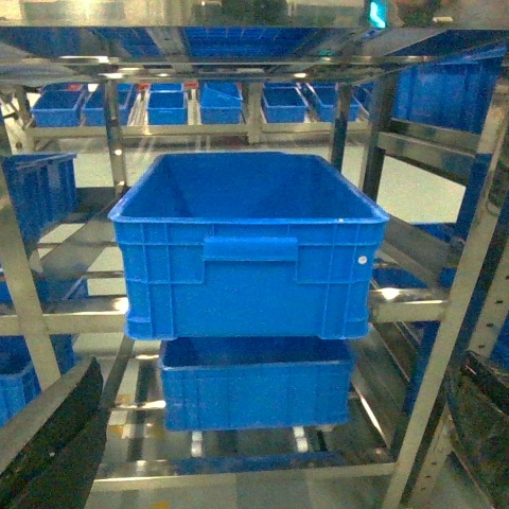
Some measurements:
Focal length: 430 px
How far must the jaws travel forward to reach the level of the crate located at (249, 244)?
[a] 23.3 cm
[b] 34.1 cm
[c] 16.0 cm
b
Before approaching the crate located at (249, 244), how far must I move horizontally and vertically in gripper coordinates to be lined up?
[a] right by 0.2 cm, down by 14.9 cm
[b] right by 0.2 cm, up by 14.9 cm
a
